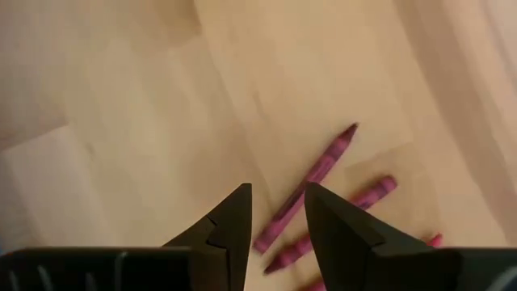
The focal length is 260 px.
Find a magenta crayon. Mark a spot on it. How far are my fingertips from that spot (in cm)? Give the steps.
Where the fingertips would meet: at (282, 191), depth ≈ 10.9 cm
Magenta crayon: at (338, 146), depth ≈ 15.1 cm
Ahead = object depth − fingertip depth = 15.1 − 10.9 = 4.2 cm
Right of the fingertips ≈ 3.6 cm
Down from the fingertips ≈ -1.9 cm
Distance = √(ahead² + right² + down²) = √(4.2² + 3.6² + (-1.9)²) = 5.8 cm
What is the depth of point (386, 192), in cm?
15.1
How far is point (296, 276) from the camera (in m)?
0.153
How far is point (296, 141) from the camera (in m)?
0.153
